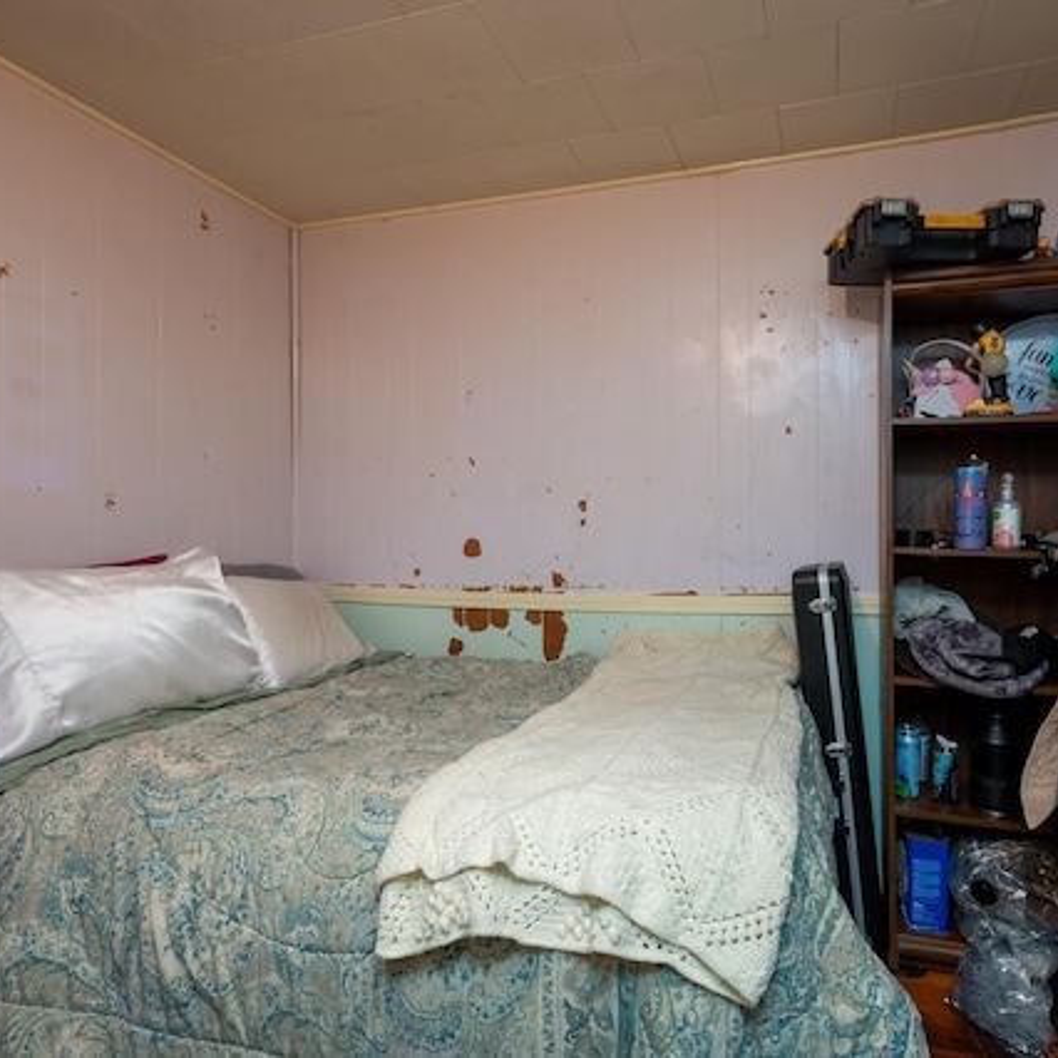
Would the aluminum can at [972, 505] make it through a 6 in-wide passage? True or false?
true

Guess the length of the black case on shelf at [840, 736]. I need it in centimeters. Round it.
97

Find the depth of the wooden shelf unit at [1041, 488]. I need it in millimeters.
2145

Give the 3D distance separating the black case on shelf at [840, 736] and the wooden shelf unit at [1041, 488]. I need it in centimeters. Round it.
83

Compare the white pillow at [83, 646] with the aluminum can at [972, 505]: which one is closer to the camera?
white pillow

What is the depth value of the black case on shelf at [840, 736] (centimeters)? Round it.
203

